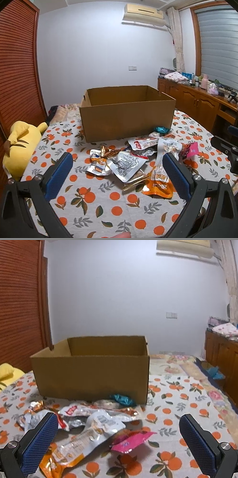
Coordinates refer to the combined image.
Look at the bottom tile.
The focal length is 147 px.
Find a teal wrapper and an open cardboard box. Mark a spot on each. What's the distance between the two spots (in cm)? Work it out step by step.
Teal wrapper: at (122, 399), depth ≈ 32.8 cm
Open cardboard box: at (92, 371), depth ≈ 32.6 cm
Gap across the image ≈ 9.5 cm
Depth gap = 32.8 - 32.6 = 0.2 cm
Total distance = √(gap across the image² + depth gap²) = √(9.5² + 0.2²) = 9.5 cm
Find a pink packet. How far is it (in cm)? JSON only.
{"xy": [132, 441], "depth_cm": 19.5}
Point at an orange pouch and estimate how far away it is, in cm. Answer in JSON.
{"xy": [56, 463], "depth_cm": 18.1}
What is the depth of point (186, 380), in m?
0.447
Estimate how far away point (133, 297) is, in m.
1.933
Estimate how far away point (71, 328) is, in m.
2.232
